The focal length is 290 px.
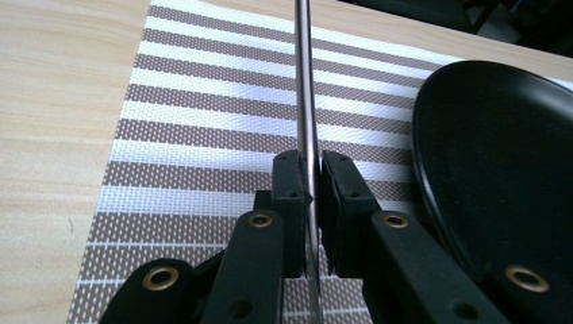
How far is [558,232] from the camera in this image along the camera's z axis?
159 millimetres

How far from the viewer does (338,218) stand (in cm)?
8.0

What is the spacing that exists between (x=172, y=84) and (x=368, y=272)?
0.425ft

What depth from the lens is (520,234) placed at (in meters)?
0.150

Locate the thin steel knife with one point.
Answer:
(304, 81)

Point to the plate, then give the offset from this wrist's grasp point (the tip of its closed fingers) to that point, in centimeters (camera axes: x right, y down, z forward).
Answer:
[500, 169], offset (11.6, -0.3, 5.7)

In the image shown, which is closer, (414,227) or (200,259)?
(414,227)

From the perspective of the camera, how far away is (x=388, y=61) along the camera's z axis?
0.217 meters

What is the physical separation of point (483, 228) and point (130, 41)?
0.209 m

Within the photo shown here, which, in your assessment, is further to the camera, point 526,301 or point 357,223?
point 357,223

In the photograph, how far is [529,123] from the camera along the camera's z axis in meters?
0.198

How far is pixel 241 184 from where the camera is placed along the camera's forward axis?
13.1cm

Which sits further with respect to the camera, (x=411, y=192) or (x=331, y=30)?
(x=331, y=30)

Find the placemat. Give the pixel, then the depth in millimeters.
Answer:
(216, 122), 146 millimeters

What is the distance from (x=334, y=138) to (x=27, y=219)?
0.444ft

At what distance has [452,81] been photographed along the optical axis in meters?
0.181

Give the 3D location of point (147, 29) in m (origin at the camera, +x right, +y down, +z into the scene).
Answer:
(-0.080, -0.077, 0.168)

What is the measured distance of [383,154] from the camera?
0.538ft

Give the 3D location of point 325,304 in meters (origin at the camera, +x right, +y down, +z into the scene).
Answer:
(0.014, 0.051, 0.106)

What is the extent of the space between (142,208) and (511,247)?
172 millimetres
